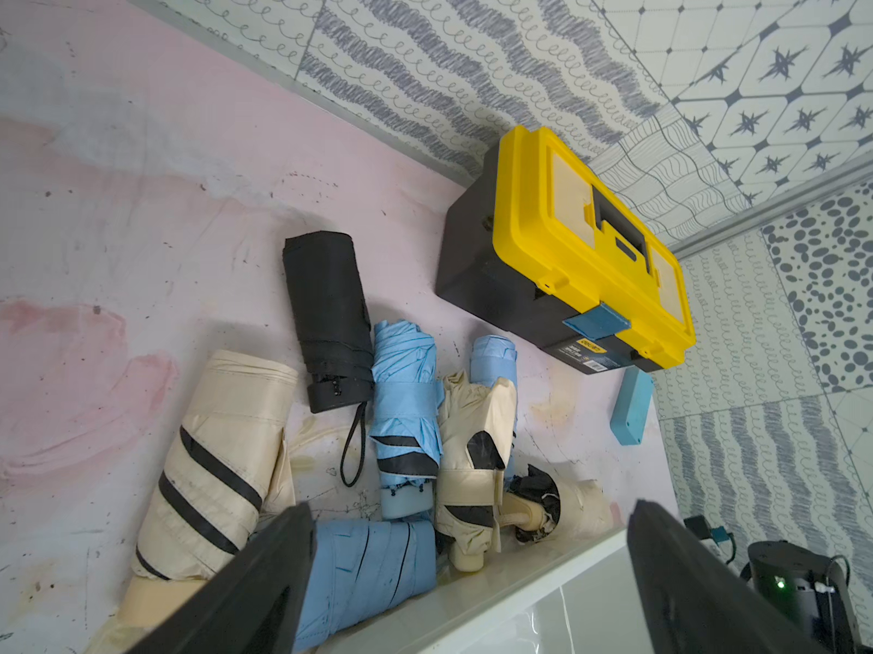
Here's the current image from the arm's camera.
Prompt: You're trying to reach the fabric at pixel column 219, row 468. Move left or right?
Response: Left, that's it.

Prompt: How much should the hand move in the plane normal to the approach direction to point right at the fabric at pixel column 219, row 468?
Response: It's 6.6 in to the left and 4.2 in down.

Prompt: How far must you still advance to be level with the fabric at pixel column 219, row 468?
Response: 4.5 in in the pointing direction.

